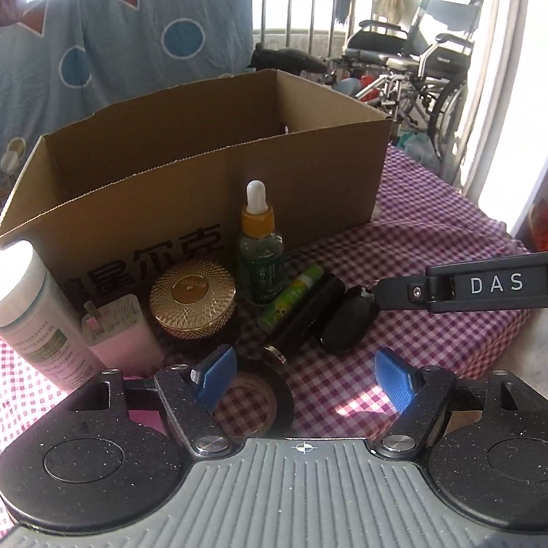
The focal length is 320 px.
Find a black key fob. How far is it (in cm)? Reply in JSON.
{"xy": [349, 320], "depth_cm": 20.8}
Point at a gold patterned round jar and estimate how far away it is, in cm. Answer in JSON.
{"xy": [192, 297], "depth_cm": 17.8}
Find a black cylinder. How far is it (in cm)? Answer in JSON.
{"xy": [309, 316], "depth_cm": 20.3}
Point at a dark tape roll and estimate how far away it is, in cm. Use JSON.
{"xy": [259, 400], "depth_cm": 17.9}
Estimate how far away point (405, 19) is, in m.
1.389
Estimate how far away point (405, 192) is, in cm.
34.3
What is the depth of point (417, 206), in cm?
32.4
